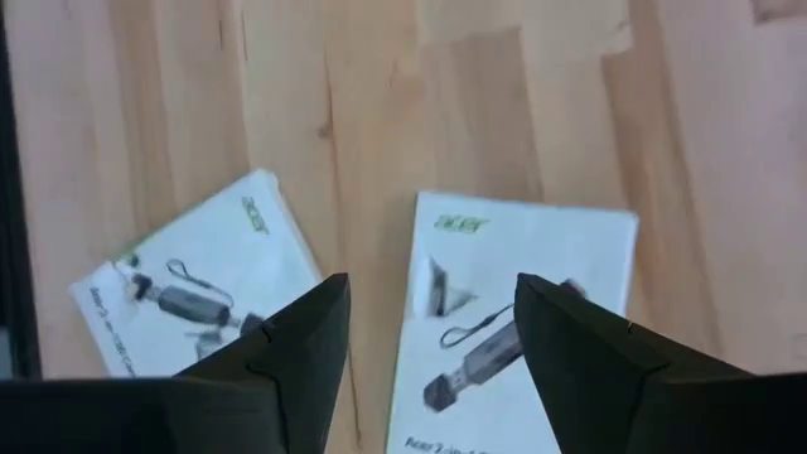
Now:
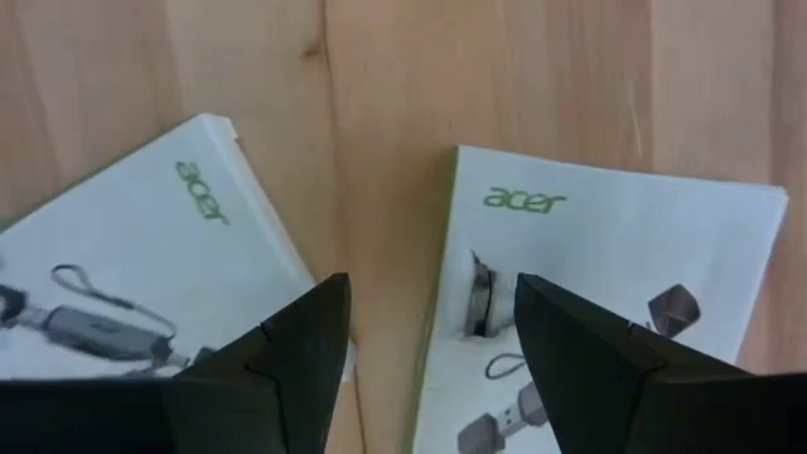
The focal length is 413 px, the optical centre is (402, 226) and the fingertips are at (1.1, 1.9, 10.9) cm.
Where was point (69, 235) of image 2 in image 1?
[179, 241]
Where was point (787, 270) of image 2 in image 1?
[649, 264]
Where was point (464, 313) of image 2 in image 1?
[426, 300]
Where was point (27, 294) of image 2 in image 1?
[151, 279]
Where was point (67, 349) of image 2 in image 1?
[170, 315]
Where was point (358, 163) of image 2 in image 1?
[353, 202]
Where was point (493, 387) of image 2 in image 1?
[446, 354]
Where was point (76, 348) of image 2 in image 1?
[175, 314]
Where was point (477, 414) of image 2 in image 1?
[435, 374]
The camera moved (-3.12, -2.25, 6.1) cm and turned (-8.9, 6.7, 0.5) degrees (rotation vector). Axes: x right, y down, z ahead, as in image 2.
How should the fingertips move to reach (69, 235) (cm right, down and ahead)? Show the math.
Same point in image 1: (179, 241)
Lens distortion: small
Without the rotation = (179, 241) rotated by (8.9, -6.7, -0.5) degrees = (110, 178)
Disparity in y = 178 - 235 = -57 px
Pixels from centre = 178 - 226 = -48 px
Depth = (focal length * move down - pixels from centre * move ahead) / disparity = (413 * (-2.25) - (-48) * 6.1) / (-57) = (-929.25 - (-292.8)) / (-57) = -636.45 / (-57) = 11.2 cm
Right of the camera = (x - centre x) * depth / focal length = (69 - 402) * 11.2 / 413 = -9.0 cm
Down from the camera = (y - centre y) * depth / focal length = (235 - 226) * 11.2 / 413 = 0.2 cm
From the fingertips = (right, down, depth) - fingertips = (-9.0, 0.2, 11.2) - (1.1, 1.9, 10.9) = (-10.1, -1.7, 0.3) cm
Between the fingers? no
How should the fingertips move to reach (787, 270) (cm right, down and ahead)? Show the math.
Same point in image 1: (649, 264)
Lens distortion: small
Without the rotation = (649, 264) rotated by (8.9, -6.7, -0.5) degrees = (587, 197)
Disparity in x = 587 - 787 = -200 px
Pixels from centre = 587 - 402 = 185 px
Depth = (focal length * move right - pixels from centre * move ahead) / disparity = (413 * (-3.12) - 185 * 6.1) / (-200) = (-1288.56 - 1128.5) / (-200) = -2417.06 / (-200) = 12.1 cm
Right of the camera = (x - centre x) * depth / focal length = (787 - 402) * 12.1 / 413 = 11.3 cm
Down from the camera = (y - centre y) * depth / focal length = (270 - 226) * 12.1 / 413 = 1.3 cm
From the fingertips = (right, down, depth) - fingertips = (11.3, 1.3, 12.1) - (1.1, 1.9, 10.9) = (10.2, -0.6, 1.2) cm
Between the fingers? no
